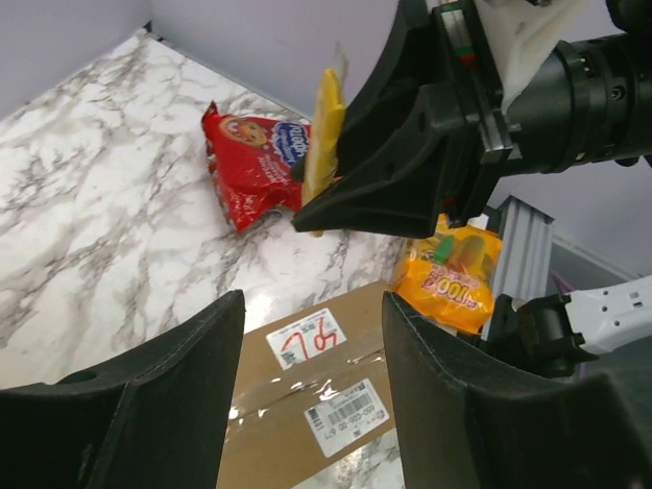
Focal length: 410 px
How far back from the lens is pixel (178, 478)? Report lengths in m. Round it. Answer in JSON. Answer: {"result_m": 0.09}
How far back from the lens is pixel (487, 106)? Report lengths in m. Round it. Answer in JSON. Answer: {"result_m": 0.15}
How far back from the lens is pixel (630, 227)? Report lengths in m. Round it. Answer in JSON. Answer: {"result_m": 0.68}
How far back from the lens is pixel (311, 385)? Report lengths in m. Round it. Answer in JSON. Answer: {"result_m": 0.40}
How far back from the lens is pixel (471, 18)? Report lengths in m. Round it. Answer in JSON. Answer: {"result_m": 0.16}
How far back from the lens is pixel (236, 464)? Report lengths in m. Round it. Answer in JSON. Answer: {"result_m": 0.35}
